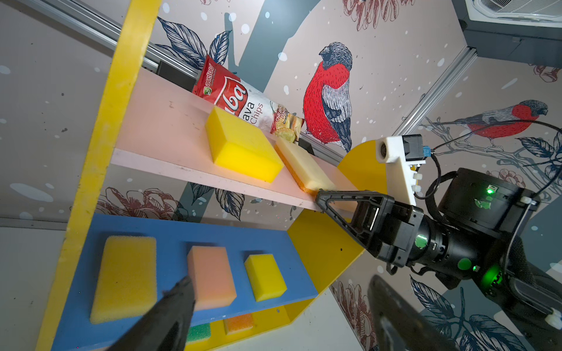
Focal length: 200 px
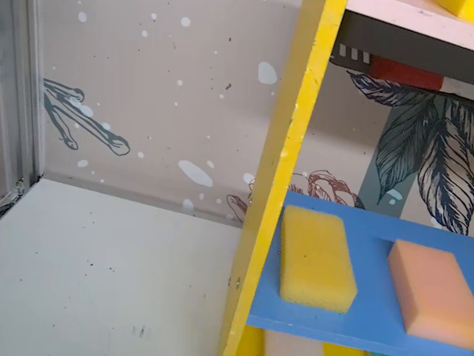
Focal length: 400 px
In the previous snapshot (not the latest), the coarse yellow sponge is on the left.
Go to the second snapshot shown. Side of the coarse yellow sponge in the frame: right.
